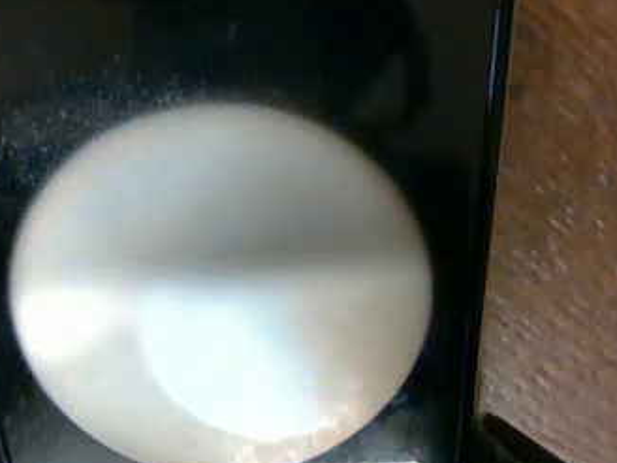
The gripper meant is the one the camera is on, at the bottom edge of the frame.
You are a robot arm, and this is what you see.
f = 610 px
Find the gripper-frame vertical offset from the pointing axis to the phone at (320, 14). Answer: It's 6.3 centimetres up.
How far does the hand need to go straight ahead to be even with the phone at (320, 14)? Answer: About 0.8 centimetres along the axis.
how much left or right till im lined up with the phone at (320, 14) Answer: 1.0 centimetres to the right, more or less.
